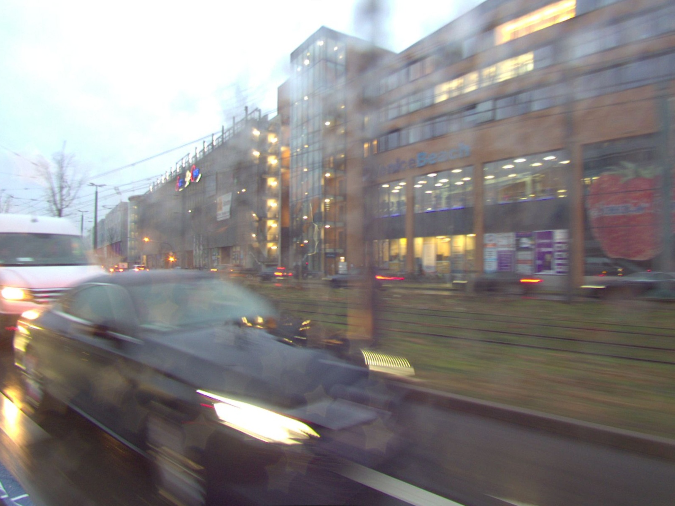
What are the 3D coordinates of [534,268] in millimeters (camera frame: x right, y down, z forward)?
(15763, 1231, 34496)

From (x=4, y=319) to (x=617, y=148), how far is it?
4131 centimetres

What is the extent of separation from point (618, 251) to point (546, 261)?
4.74m

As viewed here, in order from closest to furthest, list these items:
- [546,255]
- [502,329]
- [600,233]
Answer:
[502,329], [600,233], [546,255]

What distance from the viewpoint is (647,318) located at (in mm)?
13054

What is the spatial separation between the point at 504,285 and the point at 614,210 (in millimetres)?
12670

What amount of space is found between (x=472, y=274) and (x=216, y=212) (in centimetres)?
6052

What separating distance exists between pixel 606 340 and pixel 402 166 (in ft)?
120

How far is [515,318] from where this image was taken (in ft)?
42.2

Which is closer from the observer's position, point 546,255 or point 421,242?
point 546,255

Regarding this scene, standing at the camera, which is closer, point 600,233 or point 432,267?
point 600,233

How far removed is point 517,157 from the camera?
35732 millimetres

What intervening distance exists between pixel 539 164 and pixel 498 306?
27.1 m

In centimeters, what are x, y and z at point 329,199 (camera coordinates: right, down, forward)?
(-101, -625, 5054)

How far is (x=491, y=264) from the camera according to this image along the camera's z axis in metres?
37.0

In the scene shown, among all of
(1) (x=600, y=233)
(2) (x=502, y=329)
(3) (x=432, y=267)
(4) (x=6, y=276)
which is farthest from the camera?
(3) (x=432, y=267)

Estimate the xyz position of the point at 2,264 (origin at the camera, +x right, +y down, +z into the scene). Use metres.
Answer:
(-6.02, 0.19, 7.31)

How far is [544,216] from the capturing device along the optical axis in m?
34.1

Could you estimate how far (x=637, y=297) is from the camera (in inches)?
695

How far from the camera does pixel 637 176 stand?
30.1 metres

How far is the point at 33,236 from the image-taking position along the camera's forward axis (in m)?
8.25

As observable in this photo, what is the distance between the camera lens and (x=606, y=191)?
31267 mm

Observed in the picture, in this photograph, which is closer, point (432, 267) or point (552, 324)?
point (552, 324)
